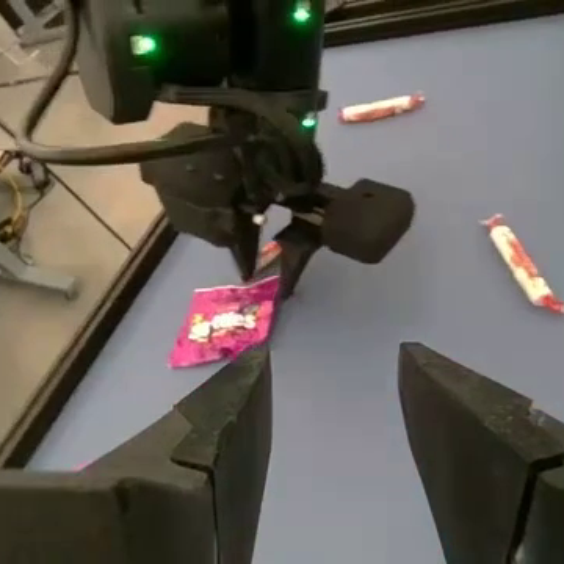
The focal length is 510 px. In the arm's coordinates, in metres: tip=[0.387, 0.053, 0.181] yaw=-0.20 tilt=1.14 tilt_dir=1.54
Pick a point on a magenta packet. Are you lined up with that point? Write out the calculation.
Magenta packet: pixel (229, 320)
Spot straight below the gripper: below the picture
Error right in the picture ~ -0.121 m
Error up in the picture ~ 0.183 m
Picture right, in the arm's axes = (cos(yaw), sin(yaw)) = (cos(-0.20), sin(-0.20)) = (0.980, -0.199)
Picture up, in the arm's axes = (-sin(yaw), cos(yaw)) = (0.199, 0.980)
Move = error right * picture right + error up * picture up = -0.121 * (0.980, -0.199) + 0.183 * (0.199, 0.980) = (-0.082, 0.203) m
Goal = tip + move = (0.387, 0.053) + (-0.082, 0.203) = (0.305, 0.256) m
Length of the move = sqrt((-0.082)**2 + 0.203**2) = 0.219 m
Lined up (within 0.02 m)? 0.219 >= 0.02, so no
